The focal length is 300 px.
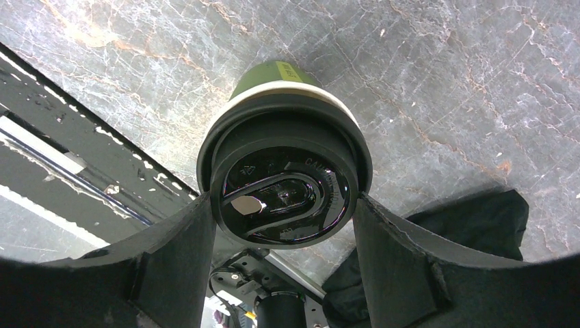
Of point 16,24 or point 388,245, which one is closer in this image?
point 388,245

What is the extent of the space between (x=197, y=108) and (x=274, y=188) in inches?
5.79

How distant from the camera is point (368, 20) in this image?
0.228m

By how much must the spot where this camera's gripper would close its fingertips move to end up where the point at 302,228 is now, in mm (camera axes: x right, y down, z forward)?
(9, 16, 2)

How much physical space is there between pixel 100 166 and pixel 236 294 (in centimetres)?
22.6

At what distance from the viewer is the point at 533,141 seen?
0.305m

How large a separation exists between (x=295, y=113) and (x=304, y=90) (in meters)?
0.014

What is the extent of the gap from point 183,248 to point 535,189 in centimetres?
40.6

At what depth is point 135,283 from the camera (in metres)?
0.065

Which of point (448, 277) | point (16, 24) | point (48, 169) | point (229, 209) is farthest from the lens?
point (48, 169)

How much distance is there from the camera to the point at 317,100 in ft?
0.426

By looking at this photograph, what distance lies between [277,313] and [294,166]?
0.933ft

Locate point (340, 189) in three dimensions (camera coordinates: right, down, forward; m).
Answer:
(0.024, 0.012, 0.139)

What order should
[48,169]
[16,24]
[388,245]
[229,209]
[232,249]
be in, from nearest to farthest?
[388,245], [229,209], [16,24], [48,169], [232,249]

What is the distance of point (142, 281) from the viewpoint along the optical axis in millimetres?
68

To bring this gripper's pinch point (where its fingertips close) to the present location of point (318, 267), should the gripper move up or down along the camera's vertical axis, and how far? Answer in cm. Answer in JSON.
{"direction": "down", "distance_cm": 11.6}

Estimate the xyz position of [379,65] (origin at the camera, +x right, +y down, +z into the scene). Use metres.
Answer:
(0.076, -0.084, 0.248)

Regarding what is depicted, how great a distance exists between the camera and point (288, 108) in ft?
0.414

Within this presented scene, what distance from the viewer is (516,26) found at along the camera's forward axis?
0.240 metres

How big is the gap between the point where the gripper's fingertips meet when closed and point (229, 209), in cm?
2.8

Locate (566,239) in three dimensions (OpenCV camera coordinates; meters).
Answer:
(0.378, 0.101, 0.399)

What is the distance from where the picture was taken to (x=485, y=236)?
30.7 centimetres

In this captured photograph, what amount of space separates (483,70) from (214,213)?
262 mm

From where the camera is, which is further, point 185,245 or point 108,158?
point 108,158

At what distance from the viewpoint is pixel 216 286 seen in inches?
14.63

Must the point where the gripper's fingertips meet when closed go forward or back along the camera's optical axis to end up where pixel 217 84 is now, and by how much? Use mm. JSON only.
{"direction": "forward", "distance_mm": 95}

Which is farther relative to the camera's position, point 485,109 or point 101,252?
point 485,109
